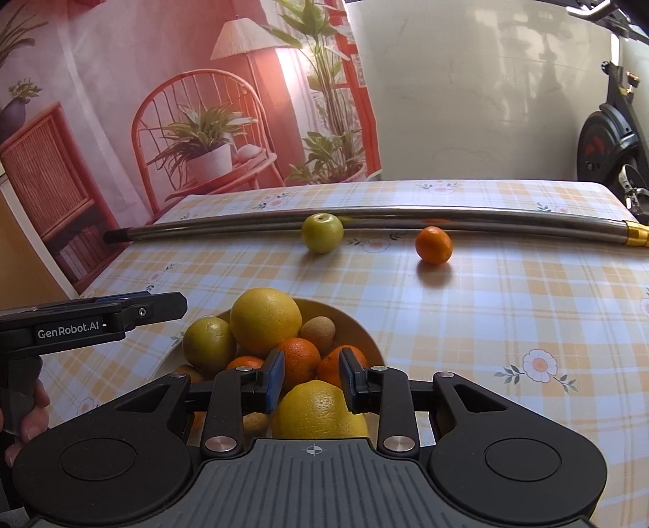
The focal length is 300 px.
[request] How far into the scene is the small orange mandarin at 434,245, counting from the camera, in inches? Answer in JSON.
[reply] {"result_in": 10.7}
[request] I need to know if the green apple at 323,232 is closer than 20 inches to the camera. Answer in JSON.
[reply] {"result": true}
[request] Can you tell me which is farther away, the big dimpled yellow citrus at 319,412 or the long metal pole at 446,217? Answer in JSON.
[reply] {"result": "long metal pole"}
[request] How far from the camera would you say the brown kiwi at 319,334 is, in inches? Answer in JSON.
[reply] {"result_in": 8.9}
[request] Camera distance of the checked tablecloth at 507,293, in inches? Answer in JSON.
[reply] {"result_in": 9.2}
[request] depth of point 281,85
I need it in inches. Answer in JSON.
[reply] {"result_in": 32.0}
[request] I need to know which is nearer the camera, point 115,102 or point 150,273. Answer in JSON.
[reply] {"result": "point 150,273"}
